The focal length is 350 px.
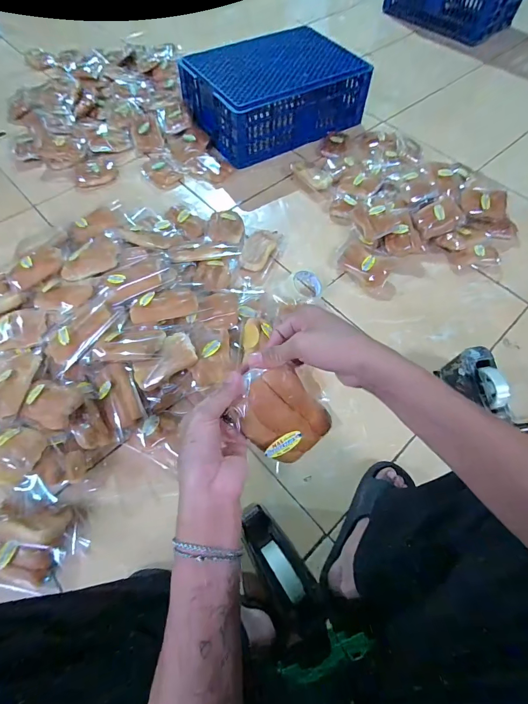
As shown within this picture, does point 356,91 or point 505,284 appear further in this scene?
point 356,91

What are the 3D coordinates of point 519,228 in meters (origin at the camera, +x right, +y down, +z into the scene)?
(0.765, -0.369, 1.042)

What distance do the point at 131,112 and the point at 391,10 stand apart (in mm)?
1609

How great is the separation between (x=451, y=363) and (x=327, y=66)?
109.1 centimetres

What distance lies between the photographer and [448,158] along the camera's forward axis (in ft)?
4.278

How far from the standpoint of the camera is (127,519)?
67.9 cm

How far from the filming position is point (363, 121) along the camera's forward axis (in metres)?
1.362

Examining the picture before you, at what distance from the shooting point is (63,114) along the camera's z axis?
1.232 metres

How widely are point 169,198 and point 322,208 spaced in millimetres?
488

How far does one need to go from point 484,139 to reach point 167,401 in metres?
1.580

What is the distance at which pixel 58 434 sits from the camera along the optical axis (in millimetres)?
651

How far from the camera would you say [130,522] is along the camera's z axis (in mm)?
679

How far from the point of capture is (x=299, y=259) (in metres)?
1.009

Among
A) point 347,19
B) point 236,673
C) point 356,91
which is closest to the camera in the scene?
point 236,673

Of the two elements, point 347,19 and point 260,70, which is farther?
point 347,19

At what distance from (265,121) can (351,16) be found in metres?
1.457

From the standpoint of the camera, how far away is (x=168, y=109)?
4.037ft

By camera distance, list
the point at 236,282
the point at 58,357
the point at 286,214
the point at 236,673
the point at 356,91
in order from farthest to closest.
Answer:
the point at 356,91 > the point at 286,214 > the point at 236,282 > the point at 58,357 > the point at 236,673

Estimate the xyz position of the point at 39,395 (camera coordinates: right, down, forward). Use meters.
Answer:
(-0.444, 0.087, 0.689)

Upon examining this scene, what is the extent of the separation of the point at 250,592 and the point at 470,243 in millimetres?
1029

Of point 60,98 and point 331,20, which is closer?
point 60,98

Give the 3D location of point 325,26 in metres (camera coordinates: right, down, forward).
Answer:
(0.349, -1.857, 1.988)

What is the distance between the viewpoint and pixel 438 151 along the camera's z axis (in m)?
1.305
